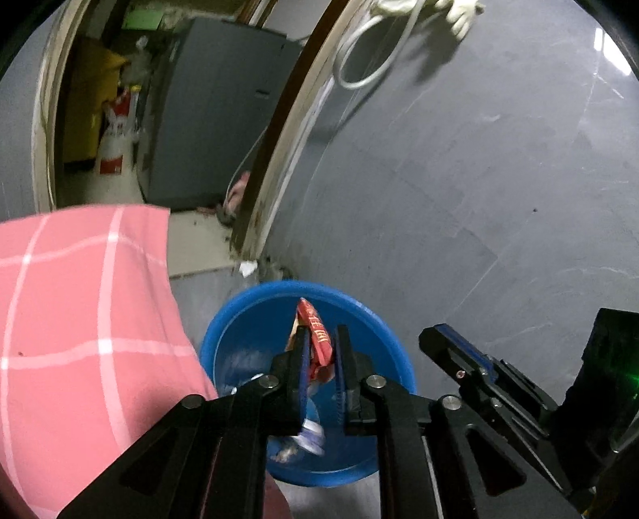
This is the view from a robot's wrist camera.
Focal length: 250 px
[INFO] measured depth of the blue basin near (276, 288): 13 inches.
[INFO] shallower of point (217, 143) and the grey wall near (479, 179): The grey wall near (479, 179).
[INFO] greater camera distance (point (313, 75), the red snack wrapper near (315, 341)): Point (313, 75).
[INFO] point (210, 226) distance from viewpoint: 41 inches.
